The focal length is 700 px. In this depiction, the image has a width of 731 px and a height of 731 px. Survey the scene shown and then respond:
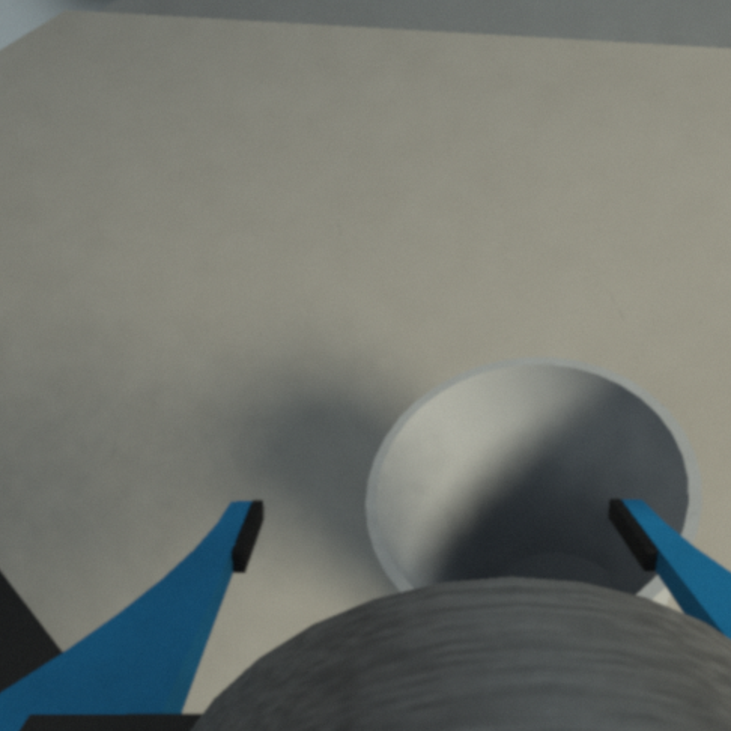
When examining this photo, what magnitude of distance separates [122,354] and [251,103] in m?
0.30

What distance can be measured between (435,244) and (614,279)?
0.360 feet

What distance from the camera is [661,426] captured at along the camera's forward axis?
185mm

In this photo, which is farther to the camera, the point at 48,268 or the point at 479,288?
the point at 48,268

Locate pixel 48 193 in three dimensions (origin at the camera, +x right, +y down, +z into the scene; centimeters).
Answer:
(-27.7, -15.1, 62.4)

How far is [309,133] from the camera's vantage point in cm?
56.1

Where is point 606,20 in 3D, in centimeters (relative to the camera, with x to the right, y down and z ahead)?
(87.9, -125.6, 254.1)

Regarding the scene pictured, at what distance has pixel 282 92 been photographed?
2.057 feet

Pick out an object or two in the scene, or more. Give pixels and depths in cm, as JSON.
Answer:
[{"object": "cup", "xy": [528, 479], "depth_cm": 24.2}]

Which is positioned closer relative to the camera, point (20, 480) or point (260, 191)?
point (20, 480)

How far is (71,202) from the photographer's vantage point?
59.9cm

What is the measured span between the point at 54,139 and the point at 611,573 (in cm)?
67.0

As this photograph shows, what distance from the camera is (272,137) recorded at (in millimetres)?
574

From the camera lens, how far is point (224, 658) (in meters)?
0.28

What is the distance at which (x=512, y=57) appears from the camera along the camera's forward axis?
1.801ft

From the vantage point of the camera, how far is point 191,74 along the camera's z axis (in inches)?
28.21

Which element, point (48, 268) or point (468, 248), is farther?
point (48, 268)

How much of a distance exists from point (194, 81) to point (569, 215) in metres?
0.46
